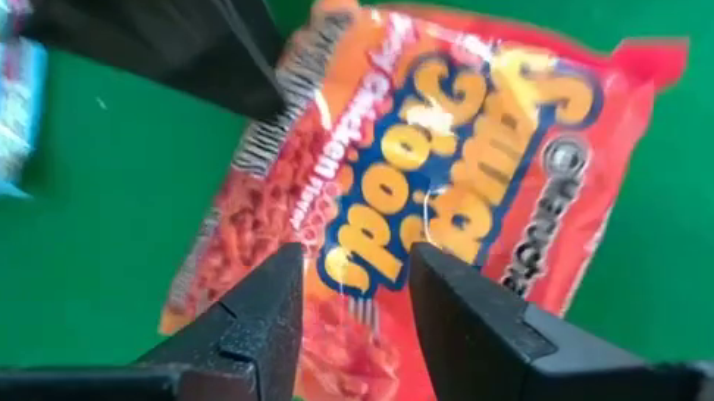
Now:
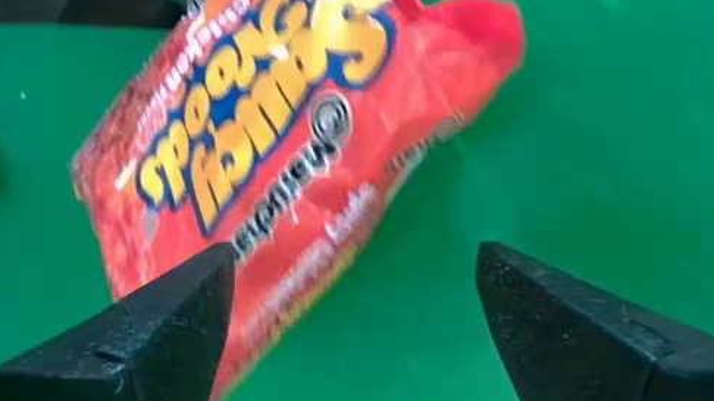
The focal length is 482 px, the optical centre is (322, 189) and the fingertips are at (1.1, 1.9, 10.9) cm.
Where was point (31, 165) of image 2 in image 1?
[88, 175]
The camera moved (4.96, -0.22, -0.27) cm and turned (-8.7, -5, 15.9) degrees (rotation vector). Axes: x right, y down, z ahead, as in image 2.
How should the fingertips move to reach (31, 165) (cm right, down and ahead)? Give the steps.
Same point in image 1: (88, 175)
Lens distortion: small
Without the rotation = (88, 175) rotated by (8.7, 5, -15.9) degrees = (131, 161)
Disparity in x = 131 - 31 = 100 px
Pixels from centre = 131 - 322 = -191 px
Depth = (focal length · move right - pixels from centre · move ahead) / disparity = (482 · 4.96 - (-191) · (-0.27)) / 100 = (2390.72 - 51.57) / 100 = 2339.15 / 100 = 23.4 cm
Right of the camera ≈ -14.3 cm
Down from the camera ≈ -1.2 cm
From the fingertips = (right, down, depth) - fingertips = (-14.3, -1.2, 23.4) - (1.1, 1.9, 10.9) = (-15.4, -3.1, 12.5) cm
Between the fingers? no
